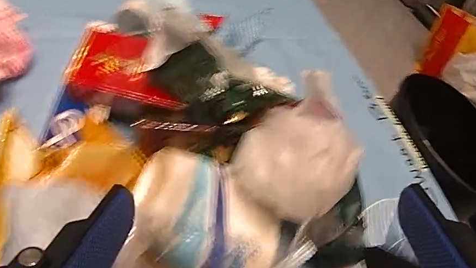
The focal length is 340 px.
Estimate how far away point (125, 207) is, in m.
0.102
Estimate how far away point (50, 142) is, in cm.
20.3
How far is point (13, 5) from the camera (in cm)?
28.7
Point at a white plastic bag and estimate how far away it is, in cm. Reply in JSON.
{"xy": [295, 164], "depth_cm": 18.4}
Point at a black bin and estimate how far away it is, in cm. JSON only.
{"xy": [457, 141], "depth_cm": 50.5}
